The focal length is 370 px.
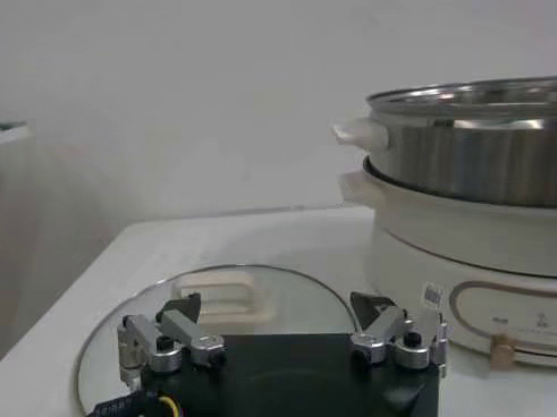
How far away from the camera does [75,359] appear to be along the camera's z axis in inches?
14.54

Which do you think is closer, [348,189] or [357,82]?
[348,189]

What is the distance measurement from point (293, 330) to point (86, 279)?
1.064 ft

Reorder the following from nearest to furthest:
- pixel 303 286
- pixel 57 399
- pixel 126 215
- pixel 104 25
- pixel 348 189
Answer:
1. pixel 57 399
2. pixel 348 189
3. pixel 303 286
4. pixel 104 25
5. pixel 126 215

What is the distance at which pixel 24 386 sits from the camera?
0.338 meters

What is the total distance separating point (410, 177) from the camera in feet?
1.118

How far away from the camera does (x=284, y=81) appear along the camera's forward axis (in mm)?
649

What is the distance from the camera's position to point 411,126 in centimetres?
32.5

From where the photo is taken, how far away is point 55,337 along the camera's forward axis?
40.5 centimetres

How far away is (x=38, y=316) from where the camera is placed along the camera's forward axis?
808 millimetres

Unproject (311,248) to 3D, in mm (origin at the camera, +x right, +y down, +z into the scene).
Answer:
(49, 61, 572)

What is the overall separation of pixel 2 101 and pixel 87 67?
0.179 metres

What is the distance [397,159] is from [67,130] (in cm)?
60.6

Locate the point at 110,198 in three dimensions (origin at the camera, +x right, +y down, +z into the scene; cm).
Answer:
(-33.2, -1.9, 71.7)

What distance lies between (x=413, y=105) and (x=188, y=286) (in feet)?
0.864

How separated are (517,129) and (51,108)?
2.338 ft

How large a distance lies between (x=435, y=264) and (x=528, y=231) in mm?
78

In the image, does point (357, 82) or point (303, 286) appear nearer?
point (303, 286)

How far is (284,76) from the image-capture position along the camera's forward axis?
2.122ft

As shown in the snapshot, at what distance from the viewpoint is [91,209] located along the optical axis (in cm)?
72.3

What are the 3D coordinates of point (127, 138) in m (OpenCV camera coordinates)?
(-0.281, -0.130, 0.678)

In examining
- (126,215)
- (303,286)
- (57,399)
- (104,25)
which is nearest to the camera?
(57,399)

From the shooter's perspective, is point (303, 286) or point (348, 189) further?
point (303, 286)
